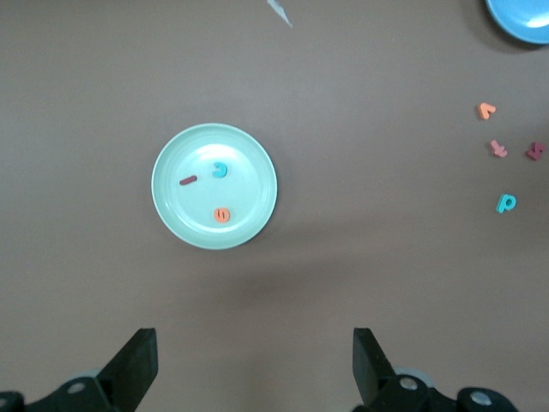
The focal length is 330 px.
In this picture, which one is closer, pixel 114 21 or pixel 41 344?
pixel 114 21

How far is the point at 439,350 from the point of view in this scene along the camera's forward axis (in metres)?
0.595

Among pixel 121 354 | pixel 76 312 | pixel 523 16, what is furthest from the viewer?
pixel 76 312

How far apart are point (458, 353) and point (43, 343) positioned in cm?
74.4

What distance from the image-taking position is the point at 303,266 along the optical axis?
1.867ft

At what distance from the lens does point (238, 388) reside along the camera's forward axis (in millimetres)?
602

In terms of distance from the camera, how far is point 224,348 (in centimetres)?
59.0

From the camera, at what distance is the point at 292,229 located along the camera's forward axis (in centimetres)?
55.9

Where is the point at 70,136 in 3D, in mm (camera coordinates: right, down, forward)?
(-334, -118, 533)

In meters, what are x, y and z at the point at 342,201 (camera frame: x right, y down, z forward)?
(0.109, -0.014, 0.553)

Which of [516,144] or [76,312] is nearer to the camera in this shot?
[516,144]

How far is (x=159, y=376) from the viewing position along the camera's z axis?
1.959 feet

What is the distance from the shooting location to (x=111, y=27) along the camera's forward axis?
1.672ft

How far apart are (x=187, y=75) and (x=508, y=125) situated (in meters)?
0.524

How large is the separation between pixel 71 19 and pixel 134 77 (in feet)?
0.410

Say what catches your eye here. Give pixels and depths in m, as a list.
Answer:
- green plate [248, 145]: 0.525 m

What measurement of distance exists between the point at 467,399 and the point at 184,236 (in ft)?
1.604

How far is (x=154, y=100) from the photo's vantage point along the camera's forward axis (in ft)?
1.727
